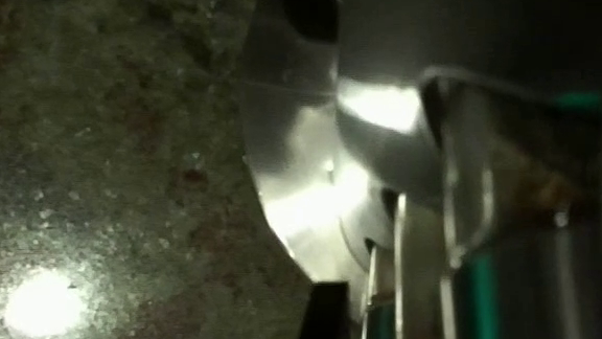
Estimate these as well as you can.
Operator: Depth of the point at (0, 164) from the viewer (inches)? Round it. Reply in plain English.
Robot: The point at (0, 164) lies at roughly 11 inches from the camera.
Operator: What's the camera depth reading for the point at (38, 119) (inches)? Round it. Reply in plain English.
Robot: Along the camera's viewing axis, the point at (38, 119) is 11 inches out.
Operator: If I'm looking through this camera, how far away is the point at (27, 166) (inches)? Round it. Reply in plain English.
Robot: From the lens, the point at (27, 166) is about 11 inches away.
Operator: Camera distance of the point at (159, 118) (inches)? Round it. Reply in plain English.
Robot: The camera sees the point at (159, 118) at a depth of 11 inches.
Operator: In this photo, does the point at (181, 273) lie less than 7.8 inches from the point the shot was taken from?
Robot: no
Operator: Find the real distance, not the image one, between the point at (0, 164) and the point at (201, 158). Give it in inches. Round it. Reply in plain English.
Robot: Going straight from the point at (0, 164) to the point at (201, 158) covers 3 inches.
